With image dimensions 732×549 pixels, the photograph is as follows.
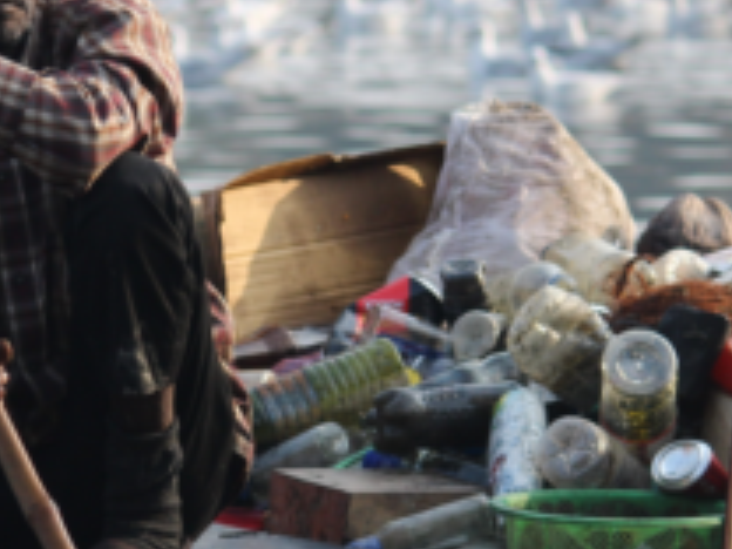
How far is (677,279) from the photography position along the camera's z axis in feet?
38.1

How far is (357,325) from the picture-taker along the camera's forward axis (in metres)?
12.7

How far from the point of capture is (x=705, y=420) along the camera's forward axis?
33.4ft

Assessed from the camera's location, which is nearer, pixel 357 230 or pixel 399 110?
pixel 357 230

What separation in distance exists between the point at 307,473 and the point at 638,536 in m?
1.28

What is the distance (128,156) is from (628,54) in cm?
3667

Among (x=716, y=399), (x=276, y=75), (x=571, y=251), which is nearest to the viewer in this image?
(x=716, y=399)

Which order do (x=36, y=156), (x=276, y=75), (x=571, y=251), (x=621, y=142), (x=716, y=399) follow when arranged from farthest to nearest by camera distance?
1. (x=276, y=75)
2. (x=621, y=142)
3. (x=571, y=251)
4. (x=716, y=399)
5. (x=36, y=156)

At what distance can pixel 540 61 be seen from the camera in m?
39.1

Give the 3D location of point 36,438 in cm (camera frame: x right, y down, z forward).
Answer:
(-52, 26, 840)

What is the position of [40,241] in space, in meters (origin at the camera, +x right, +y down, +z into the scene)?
(-0.50, -0.05, 8.18)

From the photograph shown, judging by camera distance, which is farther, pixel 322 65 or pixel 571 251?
pixel 322 65

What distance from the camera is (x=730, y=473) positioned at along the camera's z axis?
8979mm

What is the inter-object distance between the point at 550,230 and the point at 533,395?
2750mm

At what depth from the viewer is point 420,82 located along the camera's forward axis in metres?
39.2

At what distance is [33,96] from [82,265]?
401 mm

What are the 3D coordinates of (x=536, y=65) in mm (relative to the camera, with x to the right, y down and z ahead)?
(1265, -1552, 39207)

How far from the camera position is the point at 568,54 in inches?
1587

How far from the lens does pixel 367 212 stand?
1396 cm

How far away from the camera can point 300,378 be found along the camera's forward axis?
11.5 m

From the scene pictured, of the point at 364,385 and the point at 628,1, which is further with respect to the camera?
the point at 628,1

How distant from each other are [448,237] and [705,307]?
2.89 m

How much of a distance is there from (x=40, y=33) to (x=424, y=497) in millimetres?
1966
